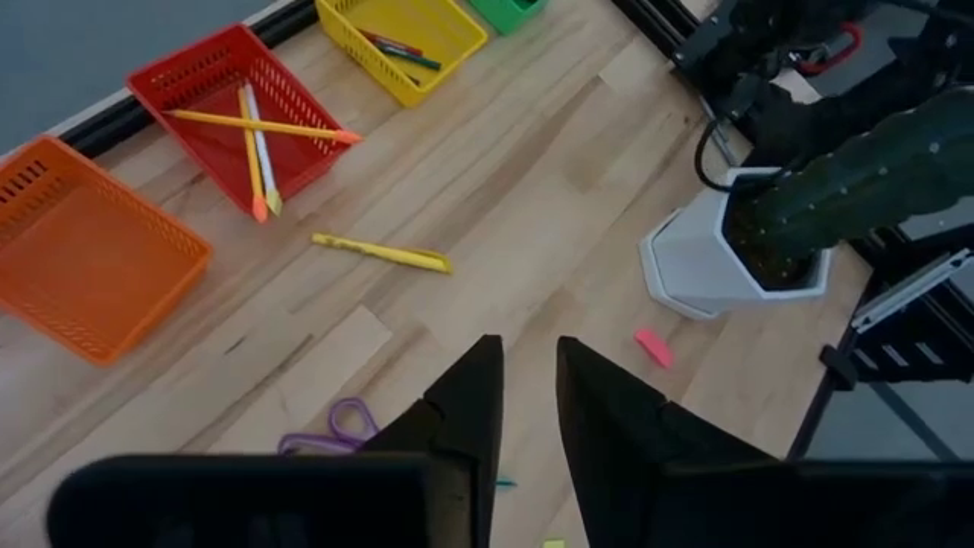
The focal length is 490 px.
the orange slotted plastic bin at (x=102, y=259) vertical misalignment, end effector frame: down by 6.8 centimeters
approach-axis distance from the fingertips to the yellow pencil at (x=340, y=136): 35.0 centimeters
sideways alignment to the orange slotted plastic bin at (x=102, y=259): left by 33.2 centimeters
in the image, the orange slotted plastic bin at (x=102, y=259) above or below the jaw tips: above
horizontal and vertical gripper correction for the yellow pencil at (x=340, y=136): left by 14.3 centimeters and up by 2.5 centimeters
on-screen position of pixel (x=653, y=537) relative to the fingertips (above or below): below
